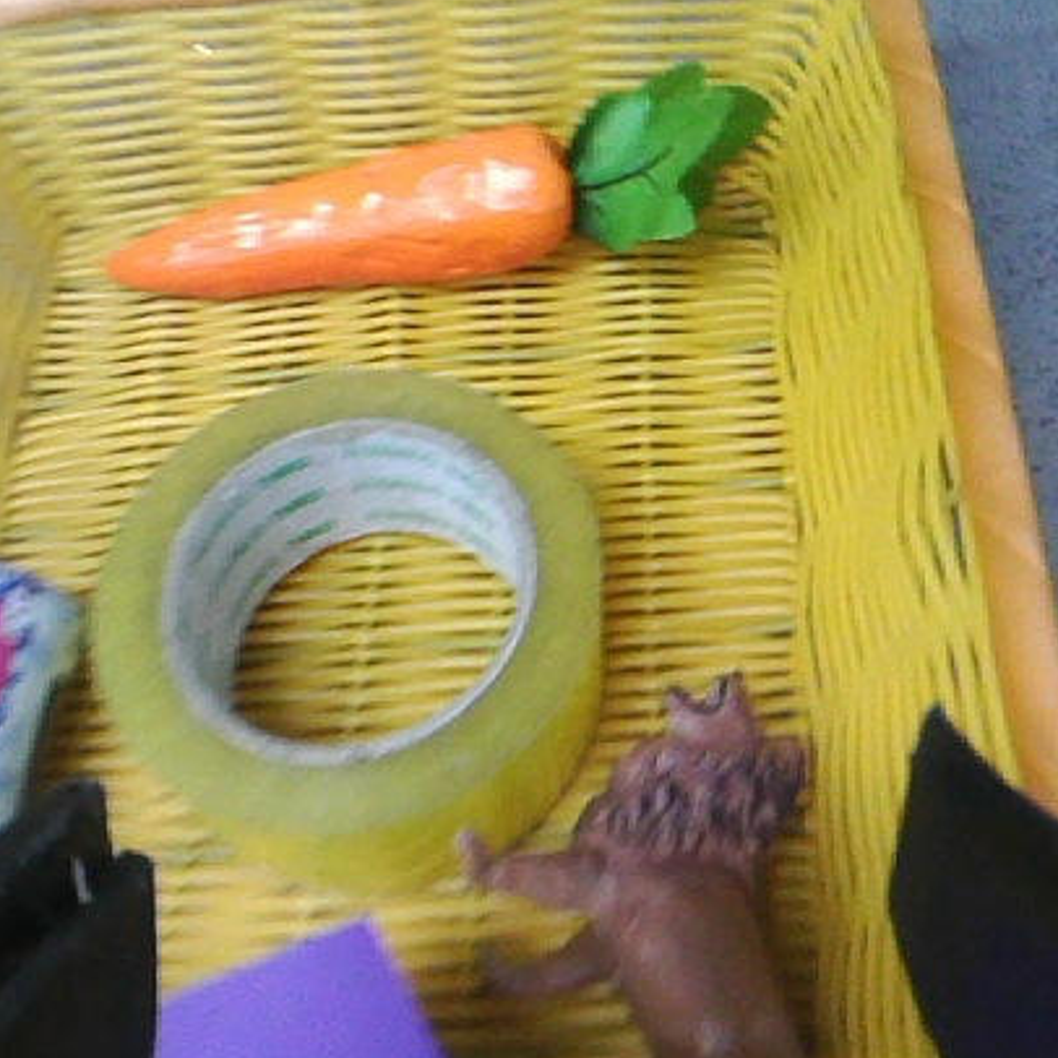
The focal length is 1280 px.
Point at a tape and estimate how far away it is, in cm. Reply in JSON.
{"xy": [353, 452], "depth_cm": 30.5}
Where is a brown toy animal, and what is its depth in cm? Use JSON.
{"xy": [665, 861], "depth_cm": 25.4}
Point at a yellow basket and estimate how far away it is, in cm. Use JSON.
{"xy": [775, 397], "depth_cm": 34.4}
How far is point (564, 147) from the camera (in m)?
0.35
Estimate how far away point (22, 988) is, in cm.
9.1
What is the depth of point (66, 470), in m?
0.36
